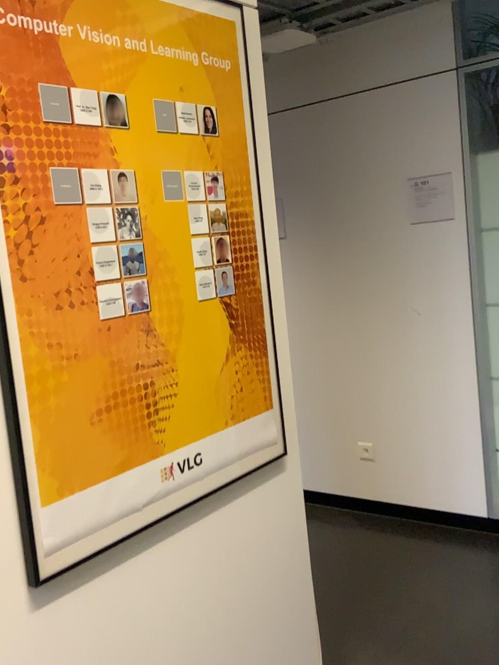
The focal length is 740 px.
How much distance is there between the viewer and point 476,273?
348 cm

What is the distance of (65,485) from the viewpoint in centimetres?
154

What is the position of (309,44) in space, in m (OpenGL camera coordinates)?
(0.29, 1.38, -3.51)

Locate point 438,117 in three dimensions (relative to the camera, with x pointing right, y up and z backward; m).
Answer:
(0.86, 0.98, -3.39)

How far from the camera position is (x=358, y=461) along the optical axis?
3940 millimetres

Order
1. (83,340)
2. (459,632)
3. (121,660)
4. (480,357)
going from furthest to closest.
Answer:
(480,357) > (459,632) > (121,660) > (83,340)

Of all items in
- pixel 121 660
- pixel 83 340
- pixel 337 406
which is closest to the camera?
pixel 83 340

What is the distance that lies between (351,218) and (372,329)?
571 millimetres

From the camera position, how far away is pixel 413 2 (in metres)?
2.93

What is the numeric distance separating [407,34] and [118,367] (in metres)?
2.52

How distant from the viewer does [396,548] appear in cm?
351

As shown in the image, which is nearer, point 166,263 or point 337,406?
point 166,263

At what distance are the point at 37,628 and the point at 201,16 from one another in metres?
1.53

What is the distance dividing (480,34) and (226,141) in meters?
2.13

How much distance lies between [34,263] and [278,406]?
968mm

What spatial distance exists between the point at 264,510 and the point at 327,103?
7.50 feet

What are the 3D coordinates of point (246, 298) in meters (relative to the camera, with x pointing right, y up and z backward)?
(-0.01, 0.09, -2.05)

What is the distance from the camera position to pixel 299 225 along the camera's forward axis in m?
3.91

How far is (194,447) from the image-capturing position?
73.8 inches

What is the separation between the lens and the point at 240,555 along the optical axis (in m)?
2.06

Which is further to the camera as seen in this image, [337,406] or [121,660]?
[337,406]

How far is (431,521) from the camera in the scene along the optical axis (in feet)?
12.3
